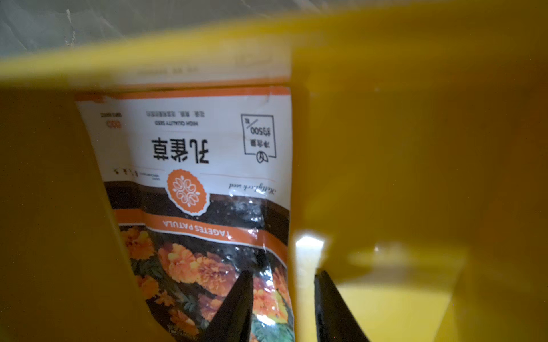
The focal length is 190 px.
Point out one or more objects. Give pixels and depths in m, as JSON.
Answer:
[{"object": "marigold bag", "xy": [201, 177], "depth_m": 0.096}]

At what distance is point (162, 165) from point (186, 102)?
34 mm

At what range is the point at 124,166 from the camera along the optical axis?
0.105 metres

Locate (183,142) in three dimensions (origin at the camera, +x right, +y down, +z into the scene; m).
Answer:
(-0.046, -0.013, 0.093)

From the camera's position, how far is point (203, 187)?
98 mm

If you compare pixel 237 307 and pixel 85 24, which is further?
pixel 85 24

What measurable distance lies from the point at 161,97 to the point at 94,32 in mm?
196

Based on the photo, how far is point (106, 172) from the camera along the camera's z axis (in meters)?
0.110

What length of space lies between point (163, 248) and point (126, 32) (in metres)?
0.191

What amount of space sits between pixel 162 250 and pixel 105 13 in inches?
8.52

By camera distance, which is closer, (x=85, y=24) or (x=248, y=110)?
(x=248, y=110)

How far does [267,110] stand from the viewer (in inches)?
3.25

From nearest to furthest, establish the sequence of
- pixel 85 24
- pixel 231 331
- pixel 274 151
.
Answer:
pixel 231 331 < pixel 274 151 < pixel 85 24

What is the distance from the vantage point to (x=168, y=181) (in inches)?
3.96

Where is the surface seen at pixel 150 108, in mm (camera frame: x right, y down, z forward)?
(-60, -28, 90)

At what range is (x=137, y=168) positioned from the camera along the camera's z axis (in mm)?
103

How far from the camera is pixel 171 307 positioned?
0.429ft

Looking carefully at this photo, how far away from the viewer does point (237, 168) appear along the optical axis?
92 millimetres
